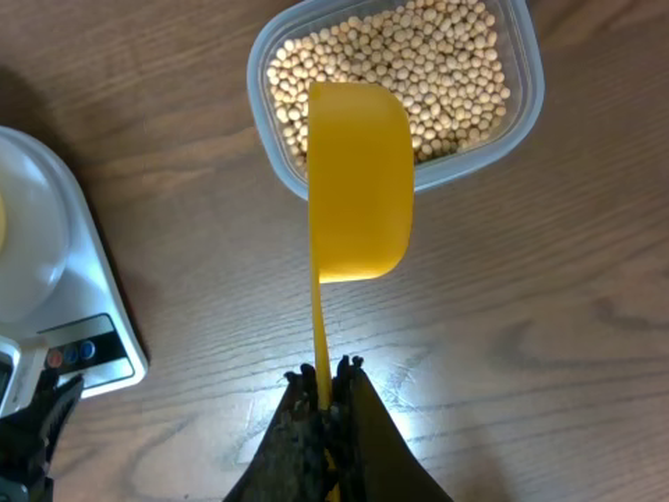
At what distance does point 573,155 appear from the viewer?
326mm

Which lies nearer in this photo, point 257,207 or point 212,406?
point 257,207

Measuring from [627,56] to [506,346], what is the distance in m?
0.220

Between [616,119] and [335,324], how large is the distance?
248mm

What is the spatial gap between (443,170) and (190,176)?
187 mm

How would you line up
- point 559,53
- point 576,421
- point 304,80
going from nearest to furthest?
point 304,80, point 559,53, point 576,421

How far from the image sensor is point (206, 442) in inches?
14.33

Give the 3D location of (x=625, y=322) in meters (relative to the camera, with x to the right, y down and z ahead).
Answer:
(0.214, 0.053, 0.341)

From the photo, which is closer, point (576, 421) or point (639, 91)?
point (639, 91)

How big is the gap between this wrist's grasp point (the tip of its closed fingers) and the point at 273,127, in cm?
20.1

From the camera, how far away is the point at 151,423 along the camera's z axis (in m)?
0.363

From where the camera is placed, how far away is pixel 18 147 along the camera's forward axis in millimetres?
302

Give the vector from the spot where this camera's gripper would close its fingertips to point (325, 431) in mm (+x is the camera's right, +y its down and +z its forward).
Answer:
(3, -5, -21)

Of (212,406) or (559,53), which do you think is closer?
(559,53)

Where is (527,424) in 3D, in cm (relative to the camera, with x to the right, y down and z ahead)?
(14.8, 13.4, 35.3)

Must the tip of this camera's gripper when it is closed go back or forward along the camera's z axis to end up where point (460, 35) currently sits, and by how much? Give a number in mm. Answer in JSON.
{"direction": "forward", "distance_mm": 173}

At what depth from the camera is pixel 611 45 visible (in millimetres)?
315

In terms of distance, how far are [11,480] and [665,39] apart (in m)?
0.480

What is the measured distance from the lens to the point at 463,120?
0.277 meters

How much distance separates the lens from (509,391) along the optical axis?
350mm

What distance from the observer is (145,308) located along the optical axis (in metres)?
0.350

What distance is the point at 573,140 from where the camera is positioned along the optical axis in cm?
32.4

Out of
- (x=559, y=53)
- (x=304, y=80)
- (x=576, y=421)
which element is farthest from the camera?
(x=576, y=421)

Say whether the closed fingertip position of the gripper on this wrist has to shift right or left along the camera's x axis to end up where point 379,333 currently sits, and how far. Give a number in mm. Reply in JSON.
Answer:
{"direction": "right", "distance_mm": 38}

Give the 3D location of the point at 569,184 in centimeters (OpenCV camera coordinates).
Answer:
(16.8, -4.7, 32.9)

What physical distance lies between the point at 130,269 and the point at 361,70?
227 mm

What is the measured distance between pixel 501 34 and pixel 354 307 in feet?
0.669
